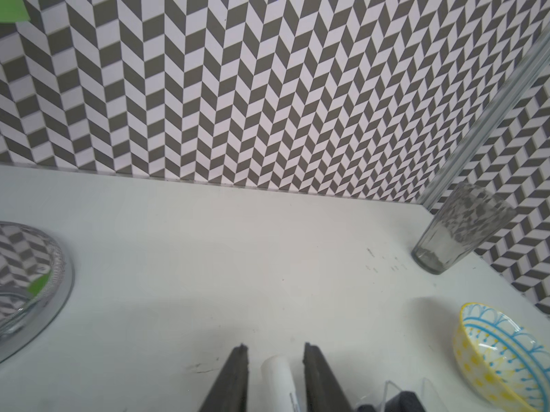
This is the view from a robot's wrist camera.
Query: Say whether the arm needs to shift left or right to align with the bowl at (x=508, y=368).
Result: right
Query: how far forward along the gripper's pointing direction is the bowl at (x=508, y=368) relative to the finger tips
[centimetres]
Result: roughly 11.2 cm
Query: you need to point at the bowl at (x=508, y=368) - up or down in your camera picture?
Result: down
